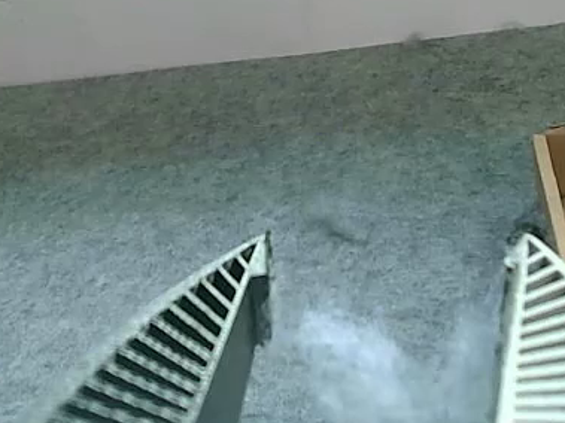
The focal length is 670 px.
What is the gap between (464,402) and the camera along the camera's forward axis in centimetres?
26.4

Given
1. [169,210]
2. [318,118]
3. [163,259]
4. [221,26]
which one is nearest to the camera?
[163,259]

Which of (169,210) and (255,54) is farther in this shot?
(255,54)

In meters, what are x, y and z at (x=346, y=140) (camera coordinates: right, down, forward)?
(0.038, -0.042, 0.399)

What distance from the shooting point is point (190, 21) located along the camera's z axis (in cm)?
48.5

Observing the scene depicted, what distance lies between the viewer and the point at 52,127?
0.487 metres

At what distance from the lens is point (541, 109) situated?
14.95 inches

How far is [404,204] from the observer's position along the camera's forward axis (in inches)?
13.71

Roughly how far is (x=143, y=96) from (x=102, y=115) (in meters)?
0.033

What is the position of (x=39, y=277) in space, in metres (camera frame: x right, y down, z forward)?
(-0.132, 0.036, 0.371)

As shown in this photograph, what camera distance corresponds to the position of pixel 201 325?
0.359 feet

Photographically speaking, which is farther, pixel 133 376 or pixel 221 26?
pixel 221 26

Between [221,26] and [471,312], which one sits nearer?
[471,312]

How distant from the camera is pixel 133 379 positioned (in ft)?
0.317

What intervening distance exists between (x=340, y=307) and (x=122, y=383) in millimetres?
220

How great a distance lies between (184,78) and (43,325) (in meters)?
0.224

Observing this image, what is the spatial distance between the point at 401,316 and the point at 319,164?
0.392 ft

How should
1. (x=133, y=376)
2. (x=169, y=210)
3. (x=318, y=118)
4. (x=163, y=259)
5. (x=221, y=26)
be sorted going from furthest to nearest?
(x=221, y=26) → (x=318, y=118) → (x=169, y=210) → (x=163, y=259) → (x=133, y=376)

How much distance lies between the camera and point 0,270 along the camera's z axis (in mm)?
383

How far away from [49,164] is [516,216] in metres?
0.299

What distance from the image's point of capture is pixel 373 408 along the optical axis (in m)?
0.271

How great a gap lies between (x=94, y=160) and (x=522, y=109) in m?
0.270

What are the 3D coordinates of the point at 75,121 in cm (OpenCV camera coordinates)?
(-15.0, -6.5, 48.6)
